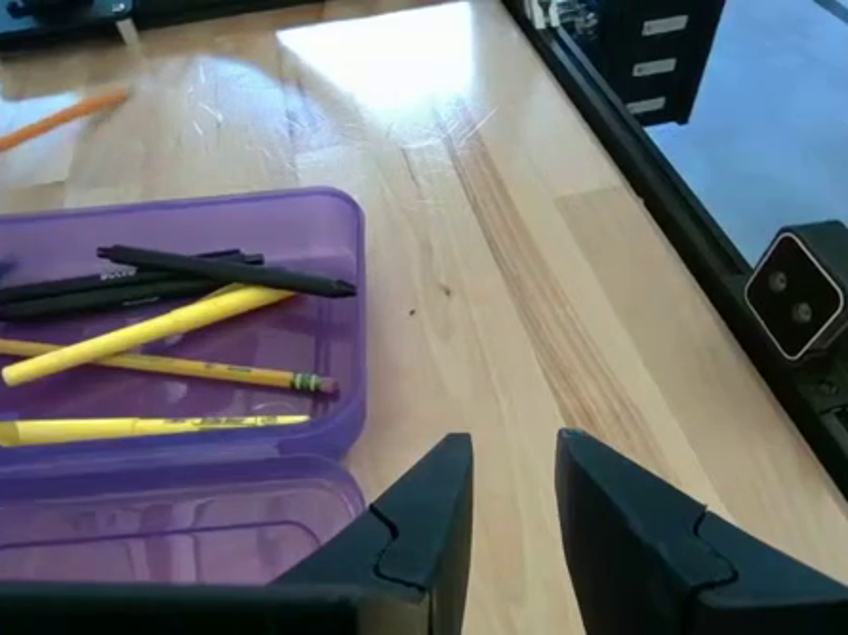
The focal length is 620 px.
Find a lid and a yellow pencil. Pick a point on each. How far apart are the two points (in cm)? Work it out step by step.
Lid: pixel (187, 523), depth ≈ 24.7 cm
Yellow pencil: pixel (237, 302), depth ≈ 30.1 cm
Gap in the image plane ≈ 9.3 cm
Depth gap = 30.1 - 24.7 = 5.4 cm
Straight-line distance = sqrt(gap in the image plane^2 + depth gap^2) = sqrt(9.3^2 + 5.4^2) = 10.8 cm
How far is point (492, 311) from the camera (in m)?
0.311
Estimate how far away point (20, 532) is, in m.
0.247
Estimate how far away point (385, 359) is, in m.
0.294
